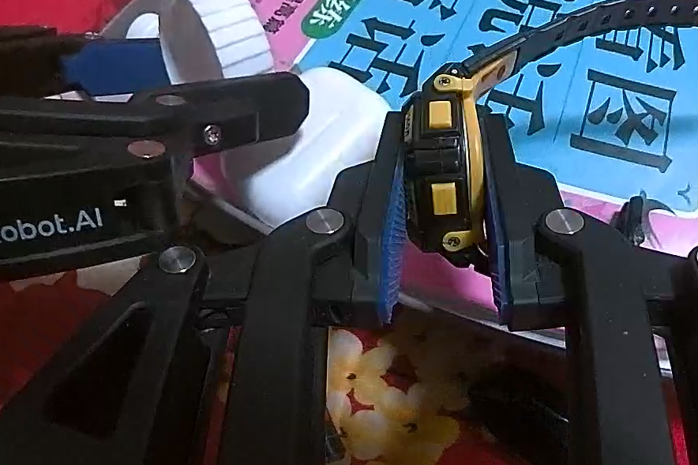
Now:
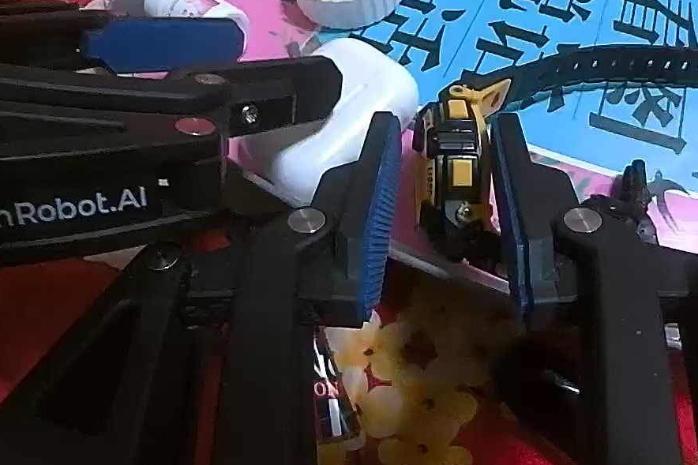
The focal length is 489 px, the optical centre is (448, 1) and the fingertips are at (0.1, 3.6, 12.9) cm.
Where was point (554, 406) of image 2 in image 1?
[535, 430]
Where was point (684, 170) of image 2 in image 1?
[669, 188]
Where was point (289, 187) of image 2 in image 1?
[259, 214]
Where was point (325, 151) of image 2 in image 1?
[304, 175]
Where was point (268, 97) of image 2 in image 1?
[230, 116]
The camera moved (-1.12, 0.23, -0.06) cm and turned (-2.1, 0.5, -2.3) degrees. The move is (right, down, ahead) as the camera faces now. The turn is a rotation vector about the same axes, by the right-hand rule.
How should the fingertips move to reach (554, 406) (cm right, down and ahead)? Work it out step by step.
Same point in image 1: (535, 430)
Lens distortion: too large to triangulate
Depth ≈ 10.3 cm
Right of the camera ≈ 3.1 cm
Down from the camera ≈ 11.8 cm
Offset = (right, down, depth) − fingertips = (3.1, 11.8, 10.3) − (0.1, 3.6, 12.9) = (3.0, 8.2, -2.6) cm
Between the fingers? no
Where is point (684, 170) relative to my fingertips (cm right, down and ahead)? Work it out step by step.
Same point in image 1: (669, 188)
Lens distortion: too large to triangulate
Depth ≈ 15.2 cm
Right of the camera ≈ 8.4 cm
Down from the camera ≈ 6.0 cm
Offset = (right, down, depth) − fingertips = (8.4, 6.0, 15.2) − (0.1, 3.6, 12.9) = (8.3, 2.4, 2.3) cm
Between the fingers? no
